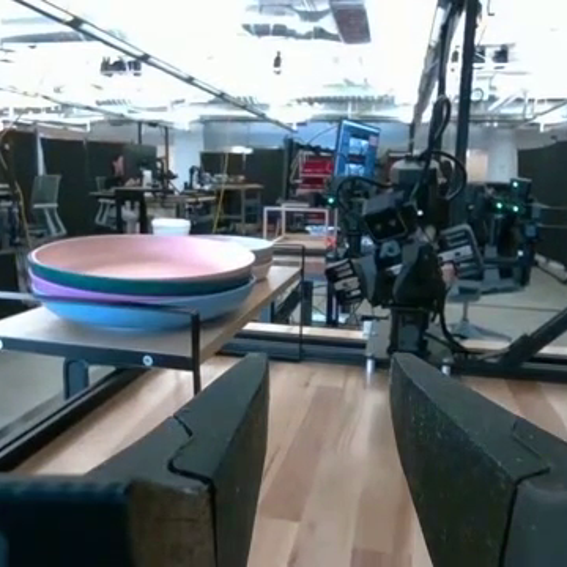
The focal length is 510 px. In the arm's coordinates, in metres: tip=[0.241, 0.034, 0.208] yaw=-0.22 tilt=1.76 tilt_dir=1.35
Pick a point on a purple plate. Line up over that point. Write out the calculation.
Purple plate: at (74, 290)
Going straight down, the gripper lands: below the picture
Error right in the picture ≈ -0.171 m
Error up in the picture ≈ 0.268 m
Picture right, in the arm's axes = (cos(yaw), sin(yaw)) = (cos(-0.22), sin(-0.22)) = (0.976, -0.218)
Picture up, in the arm's axes = (-sin(yaw), cos(yaw)) = (0.218, 0.976)
Move = error right * picture right + error up * picture up = -0.171 * (0.976, -0.218) + 0.268 * (0.218, 0.976) = (-0.108, 0.299) m
Target = tip + move = (0.241, 0.034) + (-0.108, 0.299) = (0.133, 0.333) m
Distance to move = sqrt((-0.108)^2 + 0.299^2) = 0.318 m
Lined up before moving (within 0.02 m)? 0.318 >= 0.02, so no
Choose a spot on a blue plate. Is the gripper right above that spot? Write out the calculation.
Blue plate: at (123, 315)
Going straight down, the gripper lands: below the picture
Error right in the picture ≈ -0.135 m
Error up in the picture ≈ 0.271 m
Picture right, in the arm's axes = (cos(yaw), sin(yaw)) = (cos(-0.22), sin(-0.22)) = (0.976, -0.218)
Picture up, in the arm's axes = (-sin(yaw), cos(yaw)) = (0.218, 0.976)
Move = error right * picture right + error up * picture up = -0.135 * (0.976, -0.218) + 0.271 * (0.218, 0.976) = (-0.073, 0.294) m
Target = tip + move = (0.241, 0.034) + (-0.073, 0.294) = (0.168, 0.328) m
Distance to move = sqrt((-0.073)^2 + 0.294^2) = 0.303 m
Lined up (within 0.02 m)? 0.303 >= 0.02, so no
